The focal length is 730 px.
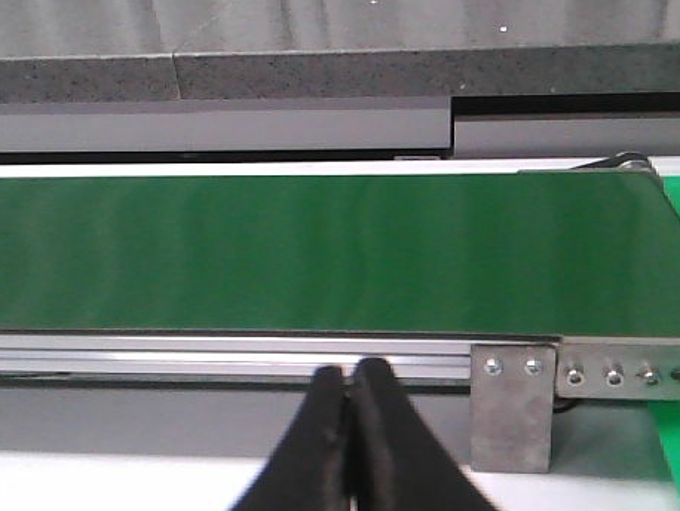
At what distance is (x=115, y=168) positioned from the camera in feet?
2.092

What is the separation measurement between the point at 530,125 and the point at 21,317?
1.385ft

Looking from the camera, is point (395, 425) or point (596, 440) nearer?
point (395, 425)

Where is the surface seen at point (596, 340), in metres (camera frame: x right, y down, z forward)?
(0.100, 0.033, 0.289)

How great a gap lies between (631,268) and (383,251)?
4.48 inches

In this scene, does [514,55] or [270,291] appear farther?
[514,55]

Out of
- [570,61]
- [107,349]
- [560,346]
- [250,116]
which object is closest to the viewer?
[560,346]

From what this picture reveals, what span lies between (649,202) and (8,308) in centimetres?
32.0

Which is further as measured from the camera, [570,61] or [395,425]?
[570,61]

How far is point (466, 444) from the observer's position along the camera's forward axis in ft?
1.105

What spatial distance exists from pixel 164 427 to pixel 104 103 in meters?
0.345

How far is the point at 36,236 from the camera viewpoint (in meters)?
0.389

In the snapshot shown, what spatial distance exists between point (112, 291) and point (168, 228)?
0.059 m

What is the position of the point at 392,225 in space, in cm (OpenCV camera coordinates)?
(2.7, -1.6, 37.9)

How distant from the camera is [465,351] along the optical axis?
0.987 feet

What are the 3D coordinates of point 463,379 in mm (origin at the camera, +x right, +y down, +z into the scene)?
(52, 52, 309)

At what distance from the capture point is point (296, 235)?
0.376 meters

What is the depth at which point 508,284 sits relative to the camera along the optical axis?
0.327 m

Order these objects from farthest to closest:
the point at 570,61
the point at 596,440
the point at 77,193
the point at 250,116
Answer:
the point at 250,116 → the point at 570,61 → the point at 77,193 → the point at 596,440

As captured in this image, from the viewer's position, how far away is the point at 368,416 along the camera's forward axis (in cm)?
9.4

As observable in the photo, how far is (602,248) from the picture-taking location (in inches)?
13.72

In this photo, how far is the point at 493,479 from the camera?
0.327 meters

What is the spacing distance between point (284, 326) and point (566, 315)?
0.386 feet
